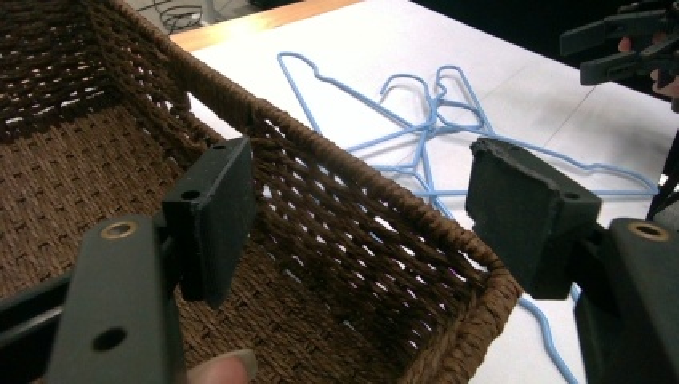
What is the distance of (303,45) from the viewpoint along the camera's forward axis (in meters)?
0.478

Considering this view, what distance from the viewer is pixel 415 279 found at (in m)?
0.156

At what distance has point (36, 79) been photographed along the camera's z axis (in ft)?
0.957

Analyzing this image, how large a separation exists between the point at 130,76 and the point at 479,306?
0.309 meters

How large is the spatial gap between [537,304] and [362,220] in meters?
0.167

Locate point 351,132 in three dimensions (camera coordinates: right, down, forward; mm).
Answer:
(14, -61, 357)

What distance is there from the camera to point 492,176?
9.9 cm

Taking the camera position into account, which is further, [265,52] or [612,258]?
[265,52]

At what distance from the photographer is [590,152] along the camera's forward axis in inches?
14.89

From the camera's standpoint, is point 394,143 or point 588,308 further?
point 394,143

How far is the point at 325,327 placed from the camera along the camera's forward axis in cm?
21.4

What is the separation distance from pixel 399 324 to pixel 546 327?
12.1 cm

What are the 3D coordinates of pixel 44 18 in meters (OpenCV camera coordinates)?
(-0.233, -0.138, 0.274)

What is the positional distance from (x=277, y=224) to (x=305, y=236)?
0.026 m

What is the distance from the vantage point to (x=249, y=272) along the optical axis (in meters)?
0.233

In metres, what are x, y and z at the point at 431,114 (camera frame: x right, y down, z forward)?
(0.106, -0.087, 0.393)

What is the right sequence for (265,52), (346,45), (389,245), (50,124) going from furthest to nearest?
(346,45)
(265,52)
(50,124)
(389,245)

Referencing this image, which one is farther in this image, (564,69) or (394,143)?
(564,69)

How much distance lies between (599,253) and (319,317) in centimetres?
17.3

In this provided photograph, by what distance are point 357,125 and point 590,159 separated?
254mm

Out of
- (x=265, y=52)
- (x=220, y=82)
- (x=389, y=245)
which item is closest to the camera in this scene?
(x=389, y=245)

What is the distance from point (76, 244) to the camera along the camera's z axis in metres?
0.230

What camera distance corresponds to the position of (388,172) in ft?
1.056
